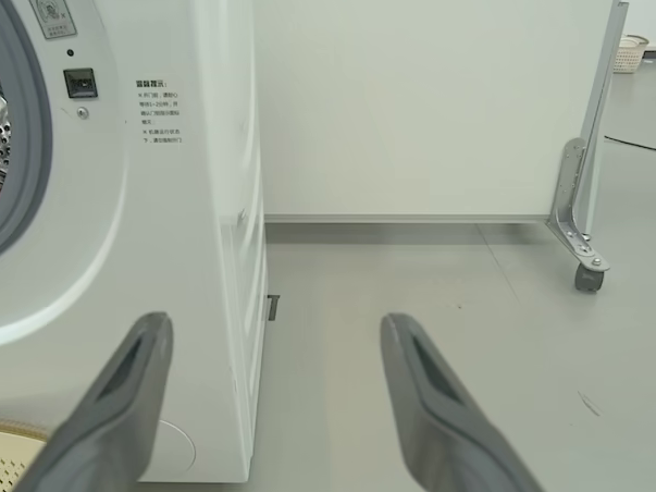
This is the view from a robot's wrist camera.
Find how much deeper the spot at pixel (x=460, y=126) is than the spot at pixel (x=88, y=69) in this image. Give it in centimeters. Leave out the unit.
66.8
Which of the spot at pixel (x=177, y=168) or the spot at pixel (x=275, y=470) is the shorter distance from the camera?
spot at pixel (x=177, y=168)
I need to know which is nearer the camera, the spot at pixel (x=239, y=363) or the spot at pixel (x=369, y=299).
spot at pixel (x=239, y=363)
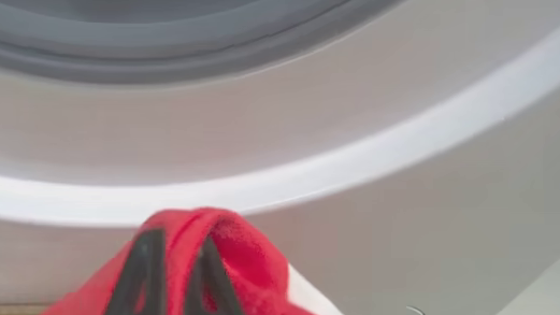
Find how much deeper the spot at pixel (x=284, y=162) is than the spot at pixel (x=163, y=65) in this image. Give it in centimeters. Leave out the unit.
4.2
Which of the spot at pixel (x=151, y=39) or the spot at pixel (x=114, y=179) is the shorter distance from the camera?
spot at pixel (x=151, y=39)
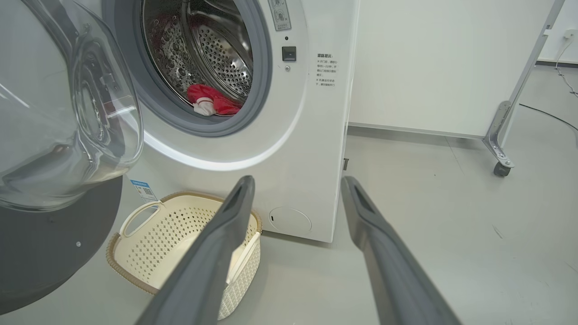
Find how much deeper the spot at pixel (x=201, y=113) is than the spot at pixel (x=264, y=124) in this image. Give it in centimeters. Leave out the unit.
9.3
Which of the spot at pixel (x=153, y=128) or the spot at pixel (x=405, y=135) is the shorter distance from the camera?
spot at pixel (x=153, y=128)
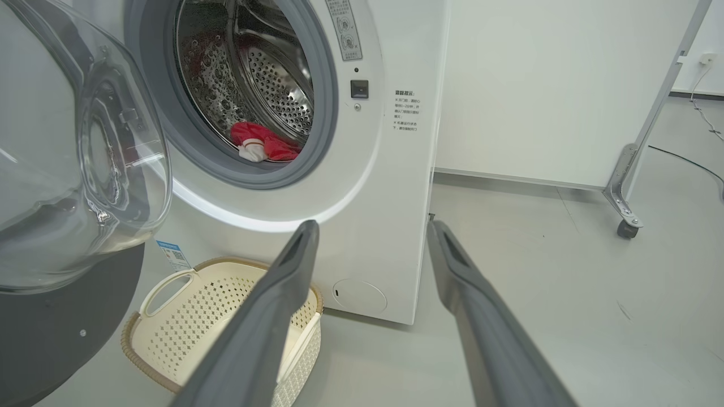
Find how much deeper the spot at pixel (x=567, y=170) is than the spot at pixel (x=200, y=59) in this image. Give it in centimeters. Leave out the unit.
41.5
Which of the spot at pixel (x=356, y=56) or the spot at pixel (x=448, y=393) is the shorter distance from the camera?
spot at pixel (x=356, y=56)
